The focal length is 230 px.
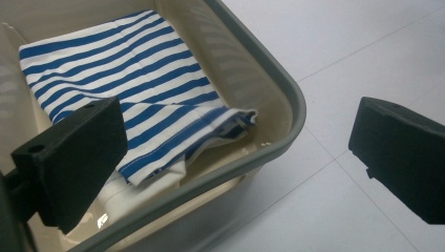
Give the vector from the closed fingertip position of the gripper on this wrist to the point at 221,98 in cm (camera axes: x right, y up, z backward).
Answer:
(-0.5, 2.5, -13.1)

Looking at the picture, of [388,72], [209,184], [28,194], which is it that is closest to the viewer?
[28,194]

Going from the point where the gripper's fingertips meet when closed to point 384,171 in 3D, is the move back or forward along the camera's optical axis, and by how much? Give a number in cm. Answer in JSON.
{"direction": "back", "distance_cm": 3.3}

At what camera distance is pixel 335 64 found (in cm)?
28.6

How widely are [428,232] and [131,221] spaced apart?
23.8cm

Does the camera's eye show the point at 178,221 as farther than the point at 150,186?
Yes

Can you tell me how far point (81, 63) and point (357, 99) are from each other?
305 mm

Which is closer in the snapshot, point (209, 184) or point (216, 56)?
point (209, 184)

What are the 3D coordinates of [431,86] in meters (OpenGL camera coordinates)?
(0.258, 0.049, -0.278)

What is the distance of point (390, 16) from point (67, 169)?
452 mm

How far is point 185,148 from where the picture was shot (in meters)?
0.166

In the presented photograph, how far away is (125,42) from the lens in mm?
249

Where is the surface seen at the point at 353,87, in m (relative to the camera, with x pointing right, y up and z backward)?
(0.156, 0.046, -0.269)

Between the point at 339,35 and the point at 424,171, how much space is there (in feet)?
1.007

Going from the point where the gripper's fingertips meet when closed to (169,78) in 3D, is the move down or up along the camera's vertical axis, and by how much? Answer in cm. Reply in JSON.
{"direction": "up", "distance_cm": 4.3}

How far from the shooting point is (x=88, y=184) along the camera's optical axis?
0.069 metres

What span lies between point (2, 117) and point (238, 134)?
0.187m

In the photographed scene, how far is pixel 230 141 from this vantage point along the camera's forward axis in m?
0.207

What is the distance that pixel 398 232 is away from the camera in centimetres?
19.0

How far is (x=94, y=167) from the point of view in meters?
0.070

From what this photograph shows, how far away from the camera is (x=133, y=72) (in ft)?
0.752

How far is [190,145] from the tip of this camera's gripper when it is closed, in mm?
69

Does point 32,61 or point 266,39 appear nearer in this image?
point 32,61

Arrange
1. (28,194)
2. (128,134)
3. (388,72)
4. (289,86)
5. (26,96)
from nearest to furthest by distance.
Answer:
(28,194) < (289,86) < (128,134) < (26,96) < (388,72)

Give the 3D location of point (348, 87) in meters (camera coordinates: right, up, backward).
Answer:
(0.148, 0.046, -0.268)

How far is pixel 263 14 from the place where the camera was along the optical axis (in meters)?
0.327

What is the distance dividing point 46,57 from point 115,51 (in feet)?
0.228
